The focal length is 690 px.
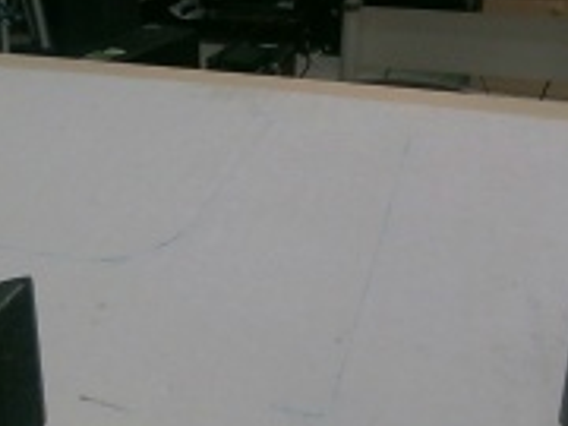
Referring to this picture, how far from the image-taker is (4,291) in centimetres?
9.0

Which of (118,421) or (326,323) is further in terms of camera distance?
(326,323)

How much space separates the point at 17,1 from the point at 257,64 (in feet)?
3.782

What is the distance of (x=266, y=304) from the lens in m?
0.221

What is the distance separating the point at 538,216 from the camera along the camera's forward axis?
0.277 m

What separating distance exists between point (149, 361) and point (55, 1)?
2.438m

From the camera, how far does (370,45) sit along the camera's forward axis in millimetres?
1751

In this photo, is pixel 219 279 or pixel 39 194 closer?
pixel 219 279

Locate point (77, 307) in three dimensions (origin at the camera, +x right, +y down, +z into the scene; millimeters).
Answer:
(-67, 31, 216)

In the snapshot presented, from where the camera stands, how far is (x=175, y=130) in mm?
354

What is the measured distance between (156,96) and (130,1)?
2.317 metres

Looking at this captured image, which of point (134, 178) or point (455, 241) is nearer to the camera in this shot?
point (455, 241)

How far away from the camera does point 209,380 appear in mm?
188

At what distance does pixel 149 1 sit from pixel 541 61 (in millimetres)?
1794

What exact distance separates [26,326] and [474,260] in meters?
0.186

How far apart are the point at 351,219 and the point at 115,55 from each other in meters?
1.477

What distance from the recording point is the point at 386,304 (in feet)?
0.731

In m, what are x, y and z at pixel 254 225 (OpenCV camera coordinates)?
(-0.012, 0.005, 0.266)

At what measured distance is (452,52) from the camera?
171.6 cm

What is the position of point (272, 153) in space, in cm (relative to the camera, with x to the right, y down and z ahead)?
(-0.6, -2.8, 33.0)

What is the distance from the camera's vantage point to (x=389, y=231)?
0.869ft

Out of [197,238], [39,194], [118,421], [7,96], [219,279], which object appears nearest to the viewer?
[118,421]

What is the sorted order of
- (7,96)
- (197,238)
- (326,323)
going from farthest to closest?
(7,96) > (197,238) > (326,323)
